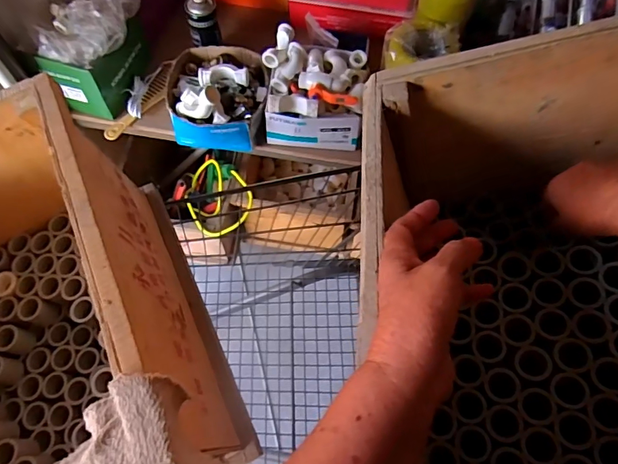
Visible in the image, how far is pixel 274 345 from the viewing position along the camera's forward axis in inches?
36.15

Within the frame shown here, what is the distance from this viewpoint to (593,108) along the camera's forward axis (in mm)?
416

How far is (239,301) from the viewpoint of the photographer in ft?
3.11

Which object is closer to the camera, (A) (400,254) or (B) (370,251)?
(A) (400,254)

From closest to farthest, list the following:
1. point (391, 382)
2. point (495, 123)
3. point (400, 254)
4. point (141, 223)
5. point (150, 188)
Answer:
point (391, 382)
point (400, 254)
point (495, 123)
point (141, 223)
point (150, 188)

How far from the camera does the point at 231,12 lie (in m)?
1.13

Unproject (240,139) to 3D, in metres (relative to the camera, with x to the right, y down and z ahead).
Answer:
(-0.140, -0.190, 0.914)

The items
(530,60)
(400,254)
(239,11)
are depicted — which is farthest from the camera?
(239,11)

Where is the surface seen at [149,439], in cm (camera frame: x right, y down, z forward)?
(-10.5, 13.6, 29.3)

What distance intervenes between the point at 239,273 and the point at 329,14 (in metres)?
0.68

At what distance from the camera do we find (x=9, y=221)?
2.137 feet

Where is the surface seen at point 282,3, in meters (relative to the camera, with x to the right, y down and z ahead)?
(-0.065, -0.570, 1.108)

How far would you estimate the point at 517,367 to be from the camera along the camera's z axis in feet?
1.39

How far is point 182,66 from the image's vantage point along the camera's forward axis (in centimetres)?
97.8

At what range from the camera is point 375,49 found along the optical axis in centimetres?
104.4

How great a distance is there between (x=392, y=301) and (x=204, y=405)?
27.4 cm

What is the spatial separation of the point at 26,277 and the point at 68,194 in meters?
0.26

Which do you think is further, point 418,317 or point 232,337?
point 232,337

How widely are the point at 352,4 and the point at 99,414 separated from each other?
1.10 metres

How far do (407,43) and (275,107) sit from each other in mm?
290

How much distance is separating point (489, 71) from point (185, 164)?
1.15 m

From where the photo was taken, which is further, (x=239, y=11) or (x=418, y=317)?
(x=239, y=11)

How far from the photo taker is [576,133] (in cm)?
44.6
